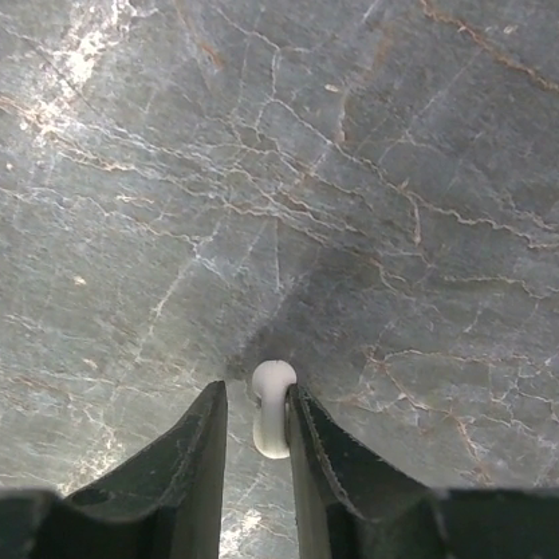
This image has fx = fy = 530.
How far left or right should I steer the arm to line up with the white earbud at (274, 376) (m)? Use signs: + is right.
0.005
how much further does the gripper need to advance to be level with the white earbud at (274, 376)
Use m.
0.007
